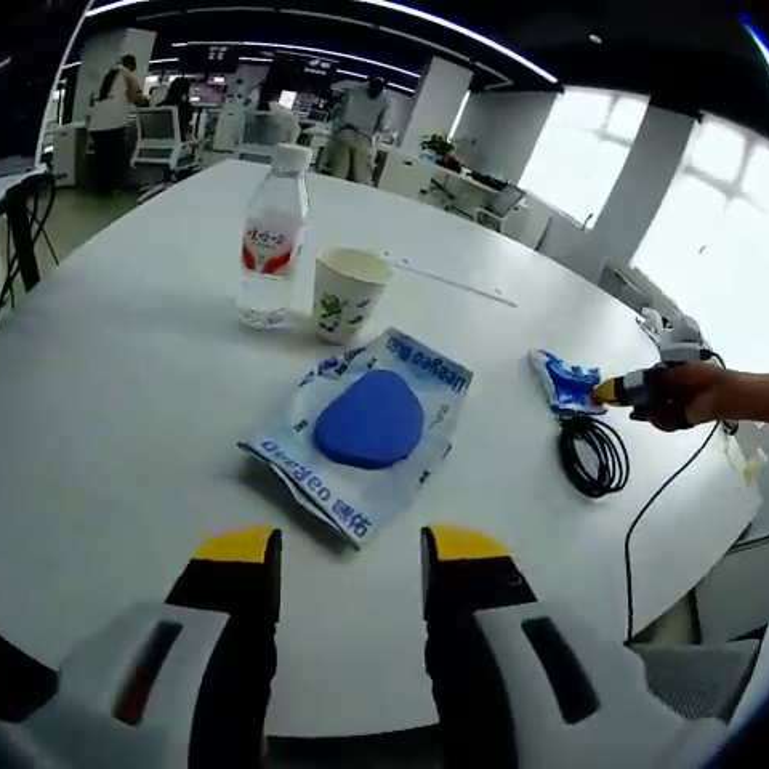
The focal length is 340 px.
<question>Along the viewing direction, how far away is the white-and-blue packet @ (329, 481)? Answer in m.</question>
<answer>It's roughly 0.22 meters from the lens.</answer>
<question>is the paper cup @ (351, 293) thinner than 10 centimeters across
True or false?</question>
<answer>true</answer>
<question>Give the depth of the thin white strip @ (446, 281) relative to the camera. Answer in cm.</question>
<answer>55 centimeters or so.</answer>
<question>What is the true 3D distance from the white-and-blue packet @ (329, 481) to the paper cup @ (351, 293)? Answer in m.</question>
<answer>Close to 0.16 meters.</answer>
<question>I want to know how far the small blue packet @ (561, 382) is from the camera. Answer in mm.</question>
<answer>About 393 millimeters.</answer>
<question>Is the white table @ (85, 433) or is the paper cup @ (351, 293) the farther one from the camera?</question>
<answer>The paper cup sits farther back.</answer>
